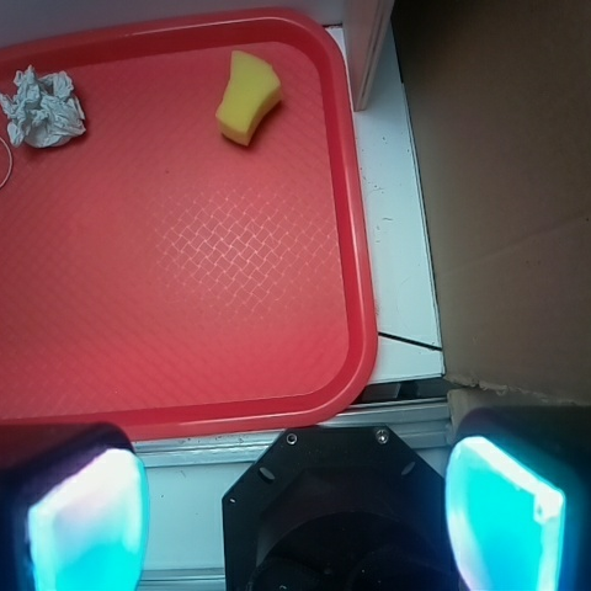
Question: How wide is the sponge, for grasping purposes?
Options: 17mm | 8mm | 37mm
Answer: 37mm

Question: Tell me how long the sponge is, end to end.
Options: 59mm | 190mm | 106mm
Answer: 59mm

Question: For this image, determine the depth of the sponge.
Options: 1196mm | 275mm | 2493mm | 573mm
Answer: 275mm

